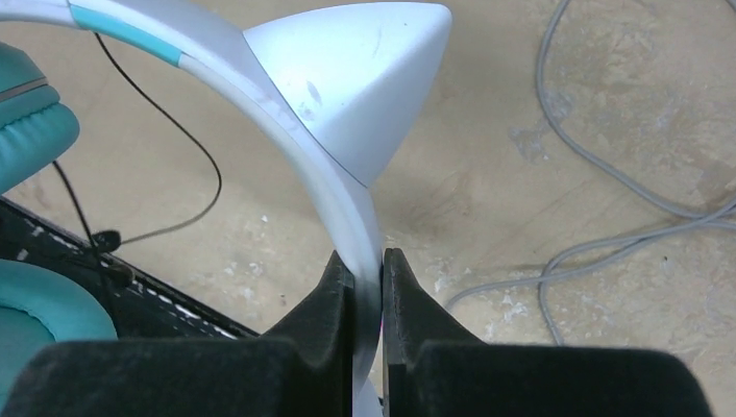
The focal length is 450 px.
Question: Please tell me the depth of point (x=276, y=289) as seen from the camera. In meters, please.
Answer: roughly 0.401 meters

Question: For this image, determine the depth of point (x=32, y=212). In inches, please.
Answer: roughly 17.3 inches

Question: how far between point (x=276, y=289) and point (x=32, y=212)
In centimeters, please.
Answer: roughly 25.8 centimeters

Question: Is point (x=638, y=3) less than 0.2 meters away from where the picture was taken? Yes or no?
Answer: no

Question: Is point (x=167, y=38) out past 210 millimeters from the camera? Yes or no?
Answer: no

